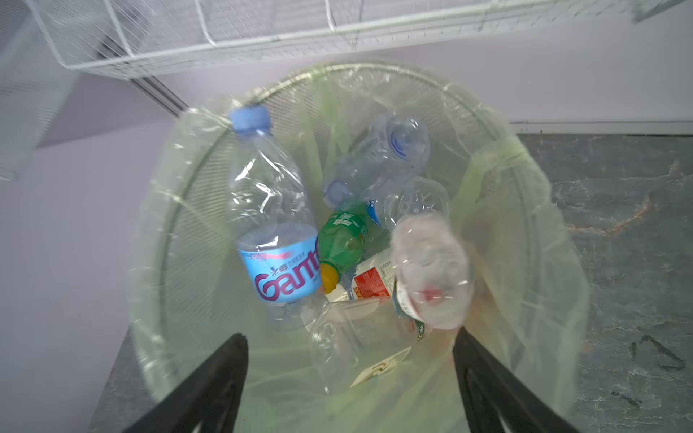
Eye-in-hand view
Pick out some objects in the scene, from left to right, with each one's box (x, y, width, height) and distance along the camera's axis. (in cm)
trash bin: [129, 61, 460, 371]; 19.7 cm
green plastic bottle: [318, 203, 50, 91]; 29.2 cm
clear plastic bottle: [368, 176, 81, 55]; 22.5 cm

